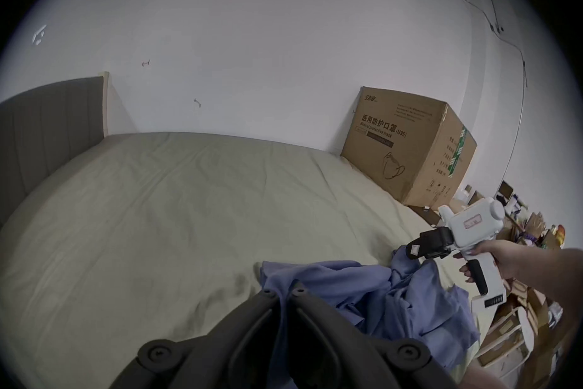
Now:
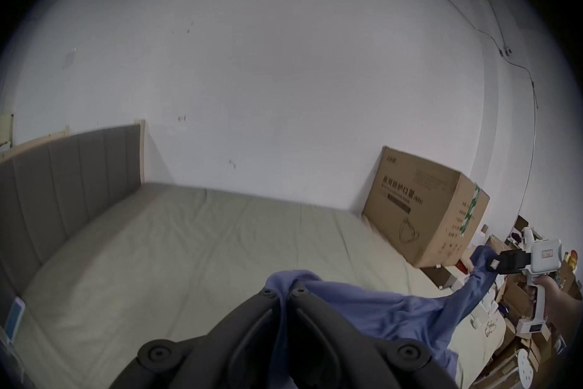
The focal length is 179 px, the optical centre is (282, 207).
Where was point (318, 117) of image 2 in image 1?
[290, 52]
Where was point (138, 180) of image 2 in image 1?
[100, 133]
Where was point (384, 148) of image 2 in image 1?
[362, 88]
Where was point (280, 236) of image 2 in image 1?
[247, 163]
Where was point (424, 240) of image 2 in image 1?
[411, 174]
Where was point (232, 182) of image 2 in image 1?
[197, 123]
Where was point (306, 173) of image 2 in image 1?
[278, 109]
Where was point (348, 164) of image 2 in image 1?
[324, 102]
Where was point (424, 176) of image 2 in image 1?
[406, 109]
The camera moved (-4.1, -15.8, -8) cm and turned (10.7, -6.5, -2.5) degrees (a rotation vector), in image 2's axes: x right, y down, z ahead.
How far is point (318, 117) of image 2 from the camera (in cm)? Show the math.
Same point in image 1: (290, 52)
Lens distortion: too large to triangulate
Estimated depth: about 92.7 cm
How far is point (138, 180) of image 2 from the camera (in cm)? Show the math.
Same point in image 1: (100, 133)
Lens distortion: too large to triangulate
Estimated depth: about 83.9 cm
